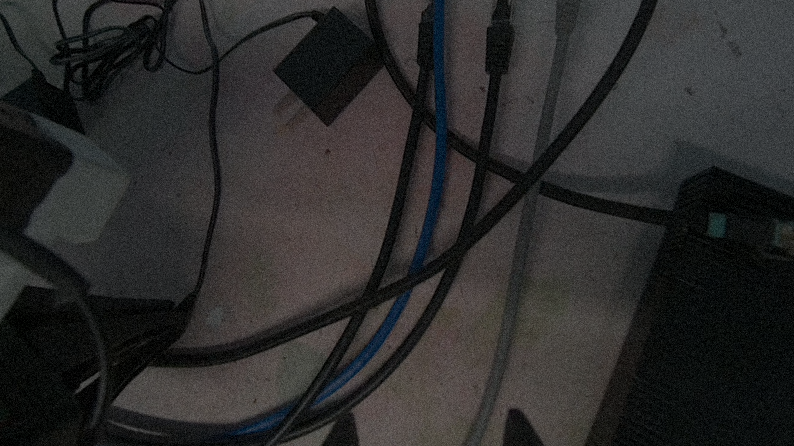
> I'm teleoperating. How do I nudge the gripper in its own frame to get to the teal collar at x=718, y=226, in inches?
4.7 inches to the right / 0.2 inches up / 3.1 inches forward
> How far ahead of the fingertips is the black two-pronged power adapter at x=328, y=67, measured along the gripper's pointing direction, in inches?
6.5 inches
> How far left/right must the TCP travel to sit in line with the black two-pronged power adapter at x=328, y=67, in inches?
1.9 inches to the left
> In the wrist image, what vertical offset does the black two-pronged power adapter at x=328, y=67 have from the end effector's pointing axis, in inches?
1.9 inches up
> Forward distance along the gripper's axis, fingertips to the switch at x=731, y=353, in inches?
2.3 inches
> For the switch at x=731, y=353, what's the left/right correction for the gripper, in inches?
4.9 inches to the right
